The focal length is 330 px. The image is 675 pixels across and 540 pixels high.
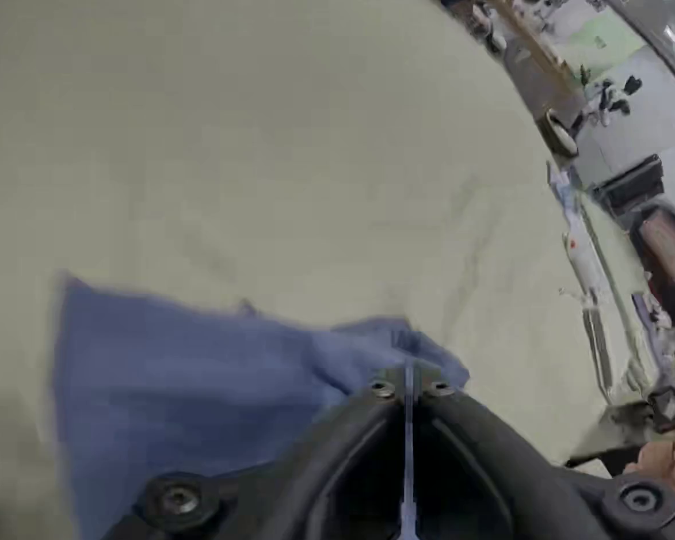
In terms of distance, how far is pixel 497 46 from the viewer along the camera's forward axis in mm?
3209

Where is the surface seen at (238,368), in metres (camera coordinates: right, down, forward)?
(-0.052, 0.051, 0.164)

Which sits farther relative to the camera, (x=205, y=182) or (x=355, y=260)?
(x=355, y=260)

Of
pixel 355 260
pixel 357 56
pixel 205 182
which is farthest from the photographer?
pixel 357 56

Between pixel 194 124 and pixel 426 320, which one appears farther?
pixel 426 320

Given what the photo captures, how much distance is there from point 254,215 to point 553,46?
227.64 inches

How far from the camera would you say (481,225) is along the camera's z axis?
375 millimetres

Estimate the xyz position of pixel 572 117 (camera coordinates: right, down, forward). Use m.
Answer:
(3.005, -1.944, 3.151)

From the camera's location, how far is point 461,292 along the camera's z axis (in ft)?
1.00

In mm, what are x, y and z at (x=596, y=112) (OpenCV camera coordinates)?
(2977, -1789, 2662)

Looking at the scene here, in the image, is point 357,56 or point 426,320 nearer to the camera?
point 426,320

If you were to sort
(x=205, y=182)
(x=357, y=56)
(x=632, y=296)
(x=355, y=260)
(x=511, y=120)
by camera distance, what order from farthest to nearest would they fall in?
(x=632, y=296) → (x=511, y=120) → (x=357, y=56) → (x=355, y=260) → (x=205, y=182)

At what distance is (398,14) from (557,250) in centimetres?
58.6

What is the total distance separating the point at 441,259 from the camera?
11.94 inches

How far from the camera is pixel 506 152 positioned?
55.3 cm

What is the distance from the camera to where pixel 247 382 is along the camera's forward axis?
0.16m

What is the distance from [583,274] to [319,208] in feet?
2.00

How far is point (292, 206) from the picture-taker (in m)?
0.23

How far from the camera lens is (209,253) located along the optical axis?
185 mm

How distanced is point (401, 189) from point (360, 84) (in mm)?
143

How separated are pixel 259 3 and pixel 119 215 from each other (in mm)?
291

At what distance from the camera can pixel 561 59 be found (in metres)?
3.40

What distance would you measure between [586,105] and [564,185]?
3522 mm
